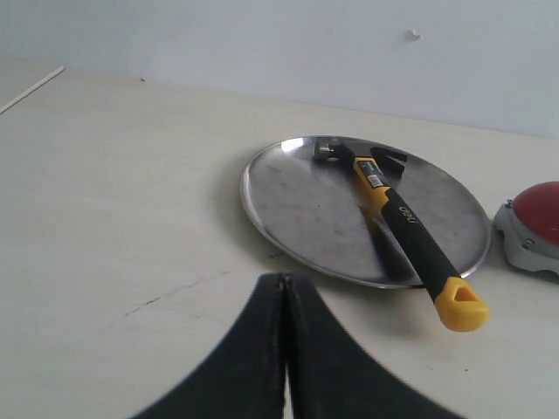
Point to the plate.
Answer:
[298, 188]

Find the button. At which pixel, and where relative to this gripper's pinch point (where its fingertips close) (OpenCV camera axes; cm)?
[537, 210], offset (24.2, -1.3, 28.8)

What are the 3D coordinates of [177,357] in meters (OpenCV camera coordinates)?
(-0.068, 0.113, 0.293)

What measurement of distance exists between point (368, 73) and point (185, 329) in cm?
48.1

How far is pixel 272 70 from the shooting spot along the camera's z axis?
0.65 m

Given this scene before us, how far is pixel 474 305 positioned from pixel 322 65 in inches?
17.23

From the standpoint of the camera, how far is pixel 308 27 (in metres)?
0.61

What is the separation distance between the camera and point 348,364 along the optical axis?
0.239 ft

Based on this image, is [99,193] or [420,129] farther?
[420,129]

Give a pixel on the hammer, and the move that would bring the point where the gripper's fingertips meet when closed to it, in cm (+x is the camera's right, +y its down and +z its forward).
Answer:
(410, 229), offset (11.7, 0.3, 26.5)

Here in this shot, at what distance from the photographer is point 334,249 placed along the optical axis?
399 millimetres

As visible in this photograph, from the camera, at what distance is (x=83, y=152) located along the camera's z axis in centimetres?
48.5

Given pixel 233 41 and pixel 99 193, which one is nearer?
pixel 99 193

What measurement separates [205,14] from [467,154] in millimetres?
418

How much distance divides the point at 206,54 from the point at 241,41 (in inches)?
2.24

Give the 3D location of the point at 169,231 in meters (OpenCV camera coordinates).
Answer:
(-0.100, 0.038, 0.395)

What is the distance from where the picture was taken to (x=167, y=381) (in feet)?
0.91

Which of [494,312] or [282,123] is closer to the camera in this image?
[494,312]

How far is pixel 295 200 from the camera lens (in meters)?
0.46

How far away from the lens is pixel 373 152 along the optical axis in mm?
537
